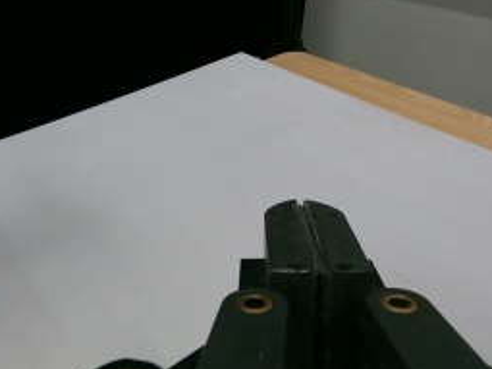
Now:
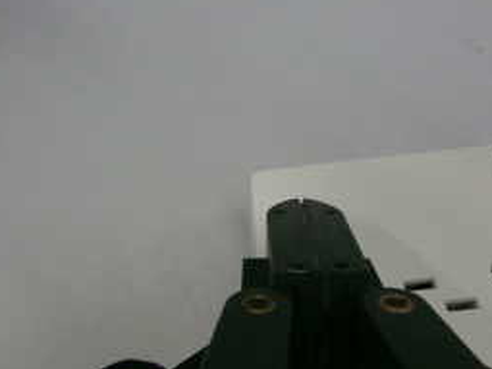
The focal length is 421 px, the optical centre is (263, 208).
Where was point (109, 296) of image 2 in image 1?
out of view
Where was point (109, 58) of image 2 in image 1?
[141, 278]
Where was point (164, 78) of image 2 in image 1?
[182, 296]
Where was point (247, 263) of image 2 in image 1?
on the gripper
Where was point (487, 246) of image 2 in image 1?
out of view
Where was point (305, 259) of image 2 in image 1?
on the gripper
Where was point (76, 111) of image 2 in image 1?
[115, 320]
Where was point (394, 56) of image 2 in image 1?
hidden
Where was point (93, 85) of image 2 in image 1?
[129, 299]
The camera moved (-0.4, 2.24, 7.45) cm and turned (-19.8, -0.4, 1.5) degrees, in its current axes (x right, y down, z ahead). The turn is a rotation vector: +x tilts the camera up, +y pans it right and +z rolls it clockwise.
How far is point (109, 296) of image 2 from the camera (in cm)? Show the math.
In image 1: out of view, so can't triangulate
Estimated depth ≈ 13.7 cm
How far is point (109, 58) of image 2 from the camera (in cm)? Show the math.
In image 1: (141, 278)
Lens distortion: small
Without the rotation = (141, 278) rotated by (19.8, 0.4, -1.5) degrees = (144, 134)
Shift in y = 134 - 58 = 76 px
Pixels from centre = 134 - 208 = -74 px
Depth = (focal length * move down - pixels from centre * move ahead) / shift = (421 * 2.24 - (-74) * 7.45) / 76 = (943.04 - (-551.3)) / 76 = 1494.34 / 76 = 19.7 cm
